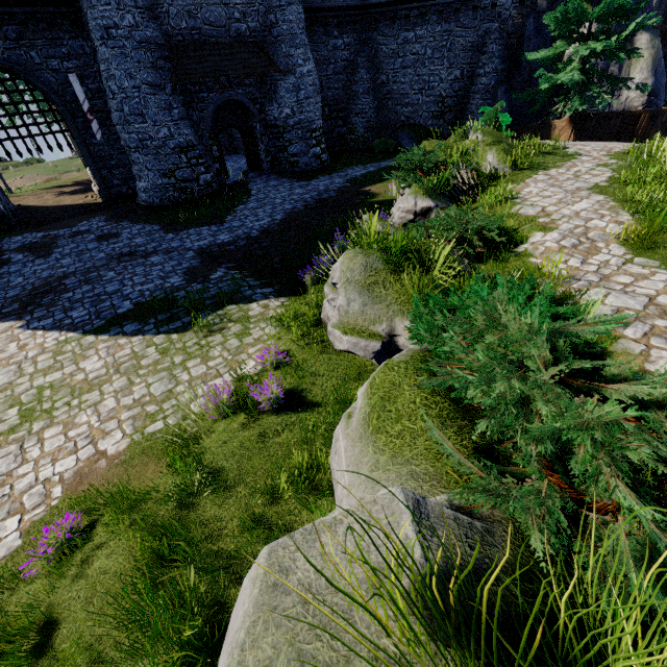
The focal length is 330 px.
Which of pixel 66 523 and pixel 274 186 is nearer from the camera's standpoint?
pixel 66 523

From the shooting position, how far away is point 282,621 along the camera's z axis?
1675 mm

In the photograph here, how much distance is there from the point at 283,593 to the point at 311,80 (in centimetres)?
2451

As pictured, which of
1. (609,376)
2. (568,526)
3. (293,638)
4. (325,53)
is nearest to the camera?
(293,638)

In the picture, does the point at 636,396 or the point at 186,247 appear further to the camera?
the point at 186,247

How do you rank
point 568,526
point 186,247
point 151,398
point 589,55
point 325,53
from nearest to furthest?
point 568,526 < point 151,398 < point 186,247 < point 589,55 < point 325,53

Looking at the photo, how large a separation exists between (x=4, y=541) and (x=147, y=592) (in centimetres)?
304

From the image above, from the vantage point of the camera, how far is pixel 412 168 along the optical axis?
1090 cm

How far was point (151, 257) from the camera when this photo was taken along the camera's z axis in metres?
12.9

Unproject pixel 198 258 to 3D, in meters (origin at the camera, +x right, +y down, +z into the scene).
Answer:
(-5.02, -2.77, 12.41)

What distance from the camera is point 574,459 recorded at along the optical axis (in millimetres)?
2250

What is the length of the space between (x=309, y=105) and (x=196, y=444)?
21660 millimetres

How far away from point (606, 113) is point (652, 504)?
69.1ft

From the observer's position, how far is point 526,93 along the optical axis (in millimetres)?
18156

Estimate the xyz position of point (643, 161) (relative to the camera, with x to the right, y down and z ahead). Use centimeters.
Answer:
(886, -493, 953)

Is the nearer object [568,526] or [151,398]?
[568,526]

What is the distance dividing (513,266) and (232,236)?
1127 centimetres

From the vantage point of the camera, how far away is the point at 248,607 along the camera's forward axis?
1826 millimetres

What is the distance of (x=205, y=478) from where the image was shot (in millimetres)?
4938

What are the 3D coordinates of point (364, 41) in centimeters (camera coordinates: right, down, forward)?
(208, -1976, 2255)

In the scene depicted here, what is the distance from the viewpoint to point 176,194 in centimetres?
1808

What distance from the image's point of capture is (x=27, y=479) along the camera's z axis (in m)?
5.65

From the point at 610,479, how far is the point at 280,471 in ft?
12.1
